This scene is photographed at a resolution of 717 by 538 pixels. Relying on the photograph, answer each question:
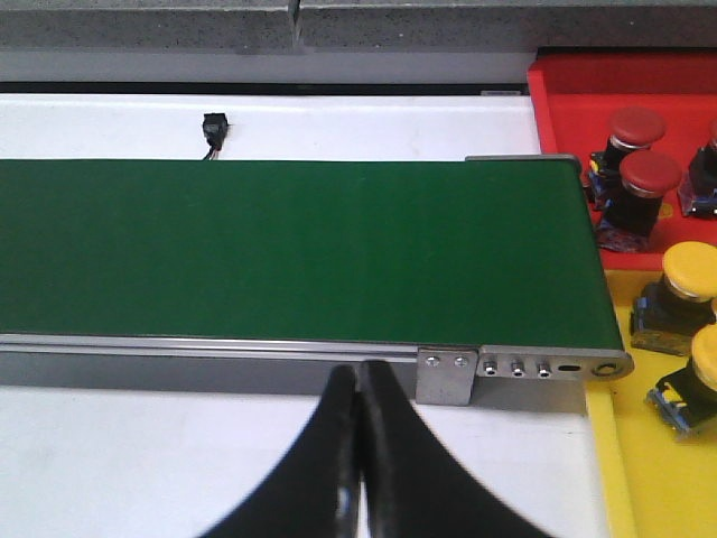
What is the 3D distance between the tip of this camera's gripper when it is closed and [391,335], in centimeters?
18.7

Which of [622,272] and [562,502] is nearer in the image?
[562,502]

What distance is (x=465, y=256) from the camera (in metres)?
0.334

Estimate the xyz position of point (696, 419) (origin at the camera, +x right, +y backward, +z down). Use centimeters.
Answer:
(18.0, -29.9, 8.8)

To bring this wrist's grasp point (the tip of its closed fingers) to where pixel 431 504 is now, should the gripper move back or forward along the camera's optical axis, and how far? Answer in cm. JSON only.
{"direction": "back", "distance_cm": 5.2}

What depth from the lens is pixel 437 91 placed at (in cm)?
54.7

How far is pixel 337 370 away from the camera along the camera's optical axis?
0.357 feet

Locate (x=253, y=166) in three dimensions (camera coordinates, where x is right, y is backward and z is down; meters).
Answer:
(-0.078, -0.393, -0.065)

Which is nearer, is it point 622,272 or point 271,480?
point 271,480

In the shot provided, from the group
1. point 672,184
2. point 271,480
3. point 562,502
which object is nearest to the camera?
point 271,480

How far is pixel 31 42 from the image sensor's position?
53.8cm

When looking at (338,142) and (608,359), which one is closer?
(608,359)

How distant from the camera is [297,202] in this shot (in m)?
0.370

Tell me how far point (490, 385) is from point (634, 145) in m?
0.192

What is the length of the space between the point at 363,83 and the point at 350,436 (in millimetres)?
508

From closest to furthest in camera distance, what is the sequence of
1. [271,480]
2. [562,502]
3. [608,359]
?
[271,480]
[608,359]
[562,502]

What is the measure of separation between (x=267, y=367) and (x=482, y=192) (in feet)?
0.586

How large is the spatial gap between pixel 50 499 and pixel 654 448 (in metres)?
0.357

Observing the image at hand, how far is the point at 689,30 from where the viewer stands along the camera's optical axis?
461 mm

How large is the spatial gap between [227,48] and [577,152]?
1.093ft

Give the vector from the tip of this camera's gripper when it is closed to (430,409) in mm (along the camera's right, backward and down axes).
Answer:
(43, -232, 65)

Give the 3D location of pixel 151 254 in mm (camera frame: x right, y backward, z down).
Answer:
(-133, -349, -2)

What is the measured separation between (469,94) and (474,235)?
0.253 m

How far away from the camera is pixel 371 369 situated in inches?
4.29

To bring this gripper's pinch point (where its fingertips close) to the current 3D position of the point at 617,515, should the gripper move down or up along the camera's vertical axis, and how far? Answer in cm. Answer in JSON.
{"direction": "down", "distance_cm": 9.8}

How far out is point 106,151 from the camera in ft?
1.710

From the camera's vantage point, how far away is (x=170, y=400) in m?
0.364
